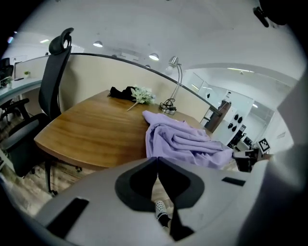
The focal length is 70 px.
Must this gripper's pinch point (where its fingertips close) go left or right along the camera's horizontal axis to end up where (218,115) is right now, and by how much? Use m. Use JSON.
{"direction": "right", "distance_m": 1.217}

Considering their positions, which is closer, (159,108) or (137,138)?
(137,138)

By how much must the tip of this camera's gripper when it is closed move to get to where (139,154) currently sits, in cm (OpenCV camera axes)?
(-4.7, 2.7, 5.7)

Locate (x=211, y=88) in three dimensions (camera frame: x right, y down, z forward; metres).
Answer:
(3.032, -1.855, 3.160)

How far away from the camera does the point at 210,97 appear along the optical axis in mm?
3203

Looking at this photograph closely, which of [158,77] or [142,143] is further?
[158,77]

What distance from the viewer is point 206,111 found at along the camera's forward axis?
0.899 m

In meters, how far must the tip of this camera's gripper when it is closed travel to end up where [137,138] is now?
0.120

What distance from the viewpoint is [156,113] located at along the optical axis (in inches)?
18.20

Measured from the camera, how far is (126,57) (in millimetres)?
3331

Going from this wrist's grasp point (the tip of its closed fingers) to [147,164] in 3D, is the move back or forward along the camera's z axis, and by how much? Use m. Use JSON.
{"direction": "back", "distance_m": 0.029}

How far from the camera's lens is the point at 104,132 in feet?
0.571

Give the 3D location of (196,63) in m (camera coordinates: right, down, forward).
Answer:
(1.375, -1.938, 1.834)

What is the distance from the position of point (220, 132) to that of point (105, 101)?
11.978ft

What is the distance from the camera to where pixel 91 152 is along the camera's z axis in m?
0.115

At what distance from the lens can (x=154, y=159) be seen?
0.316ft

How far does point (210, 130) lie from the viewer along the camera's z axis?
1305mm

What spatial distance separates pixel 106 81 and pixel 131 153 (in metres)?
0.625

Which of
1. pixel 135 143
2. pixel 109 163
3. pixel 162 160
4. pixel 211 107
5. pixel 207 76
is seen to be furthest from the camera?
pixel 207 76

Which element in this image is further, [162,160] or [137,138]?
[137,138]

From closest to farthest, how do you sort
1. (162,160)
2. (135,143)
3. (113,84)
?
(162,160)
(135,143)
(113,84)

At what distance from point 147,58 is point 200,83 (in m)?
3.294

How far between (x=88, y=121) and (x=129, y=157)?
16.9cm

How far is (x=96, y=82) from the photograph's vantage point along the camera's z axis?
1.514ft

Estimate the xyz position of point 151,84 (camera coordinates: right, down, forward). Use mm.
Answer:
(-38, -326, 589)

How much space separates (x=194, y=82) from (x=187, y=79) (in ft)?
1.716

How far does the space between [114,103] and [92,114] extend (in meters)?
0.161
